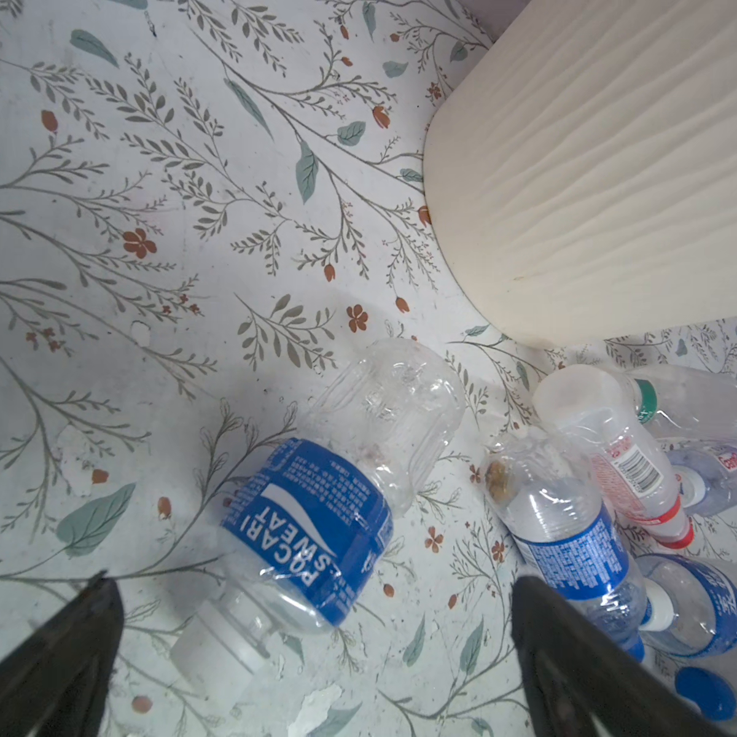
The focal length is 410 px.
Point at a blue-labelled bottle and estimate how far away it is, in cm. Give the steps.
Pixel: (309, 523)
Endpoints: (247, 483), (377, 559)
Size in the image = √((377 − 247)² + (559 − 483)²) = 151 px
Real size ≈ 6.0 cm
Distance from the camera = focal length × real size / size in the image = 410 × 6.0 / 151 = 16.3 cm
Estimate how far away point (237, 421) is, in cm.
20.9
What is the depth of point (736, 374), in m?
0.544
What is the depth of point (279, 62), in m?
0.265
